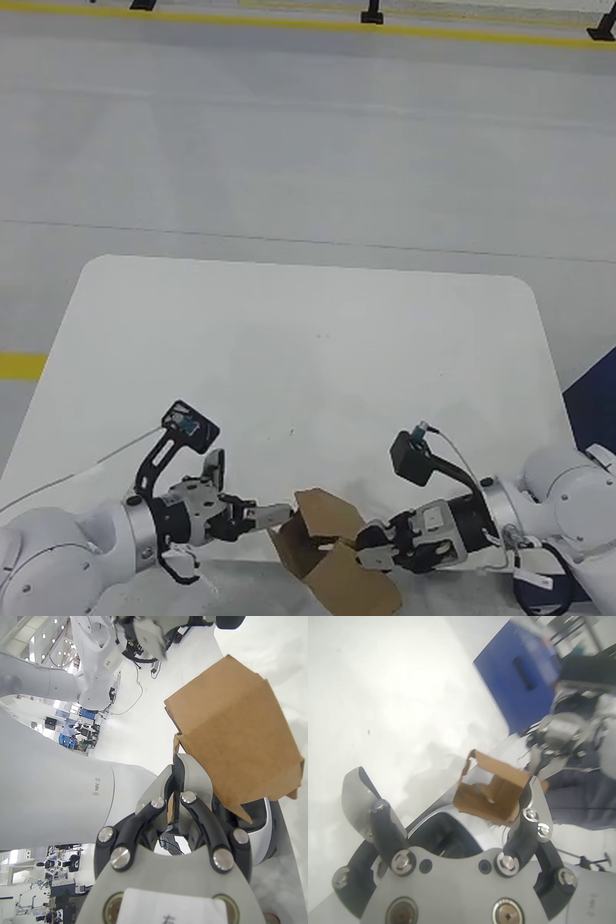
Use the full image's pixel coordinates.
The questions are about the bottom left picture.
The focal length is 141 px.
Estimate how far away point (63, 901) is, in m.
2.48
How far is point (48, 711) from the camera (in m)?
4.53
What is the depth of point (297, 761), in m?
0.12
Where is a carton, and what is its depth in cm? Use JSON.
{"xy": [236, 732], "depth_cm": 11.5}
